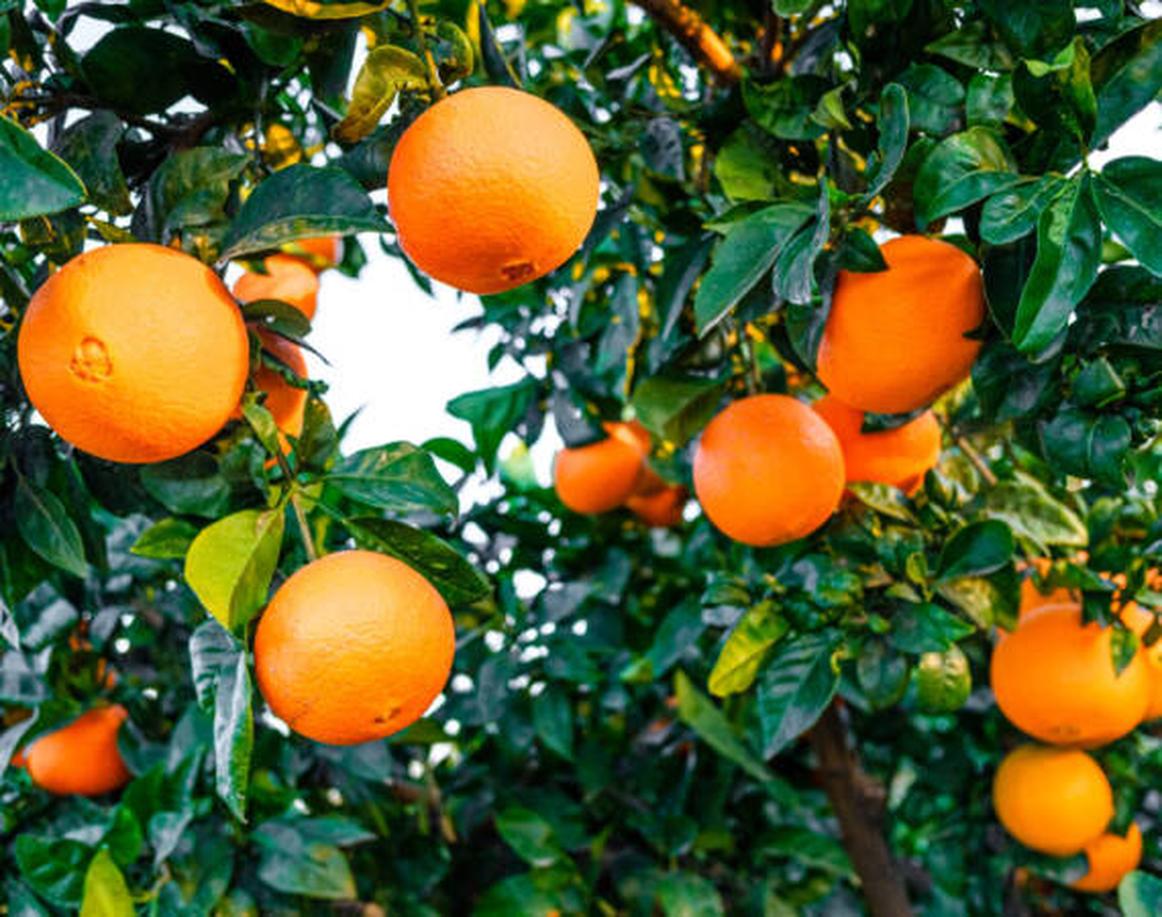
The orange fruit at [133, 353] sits 515 millimetres from the camera.
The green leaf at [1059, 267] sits 507 millimetres from the camera.
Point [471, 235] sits 525 millimetres from the camera.
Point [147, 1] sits 628 millimetres from the camera.
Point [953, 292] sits 590 millimetres from the camera.
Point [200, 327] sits 534 millimetres from the camera.
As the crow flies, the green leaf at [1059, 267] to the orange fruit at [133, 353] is 341 millimetres.
